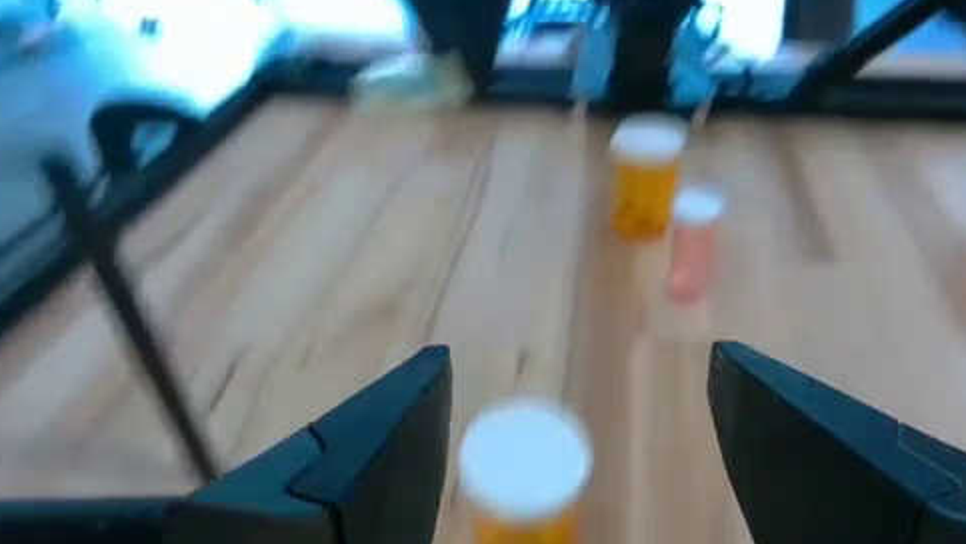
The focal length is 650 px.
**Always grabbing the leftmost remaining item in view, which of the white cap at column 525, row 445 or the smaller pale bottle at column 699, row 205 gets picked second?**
the smaller pale bottle

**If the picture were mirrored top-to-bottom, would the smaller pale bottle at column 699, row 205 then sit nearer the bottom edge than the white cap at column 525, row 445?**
yes

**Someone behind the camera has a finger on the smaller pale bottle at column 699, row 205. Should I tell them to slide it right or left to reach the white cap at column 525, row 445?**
left

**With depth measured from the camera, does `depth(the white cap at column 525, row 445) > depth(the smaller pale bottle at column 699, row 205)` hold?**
no

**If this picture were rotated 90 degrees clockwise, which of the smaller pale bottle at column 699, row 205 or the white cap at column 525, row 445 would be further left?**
the white cap

